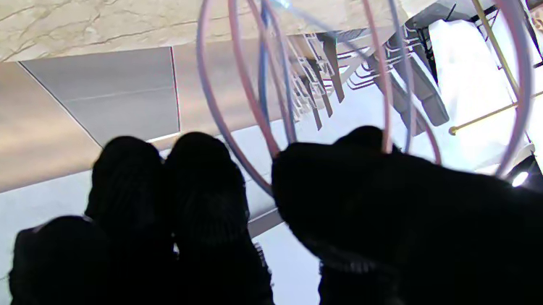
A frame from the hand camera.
Does pixel column 76, row 3 or pixel column 246, row 107 sit farther from the camera?
Pixel column 246, row 107.
Given pixel column 218, row 23 and pixel column 48, row 112, return the one farther from the camera.
Pixel column 218, row 23.
What's the 3D distance pixel column 226, row 108 to pixel column 218, row 23?
148 millimetres.
Tell me the distance from the viewpoint to pixel column 100, row 66.
518 millimetres.
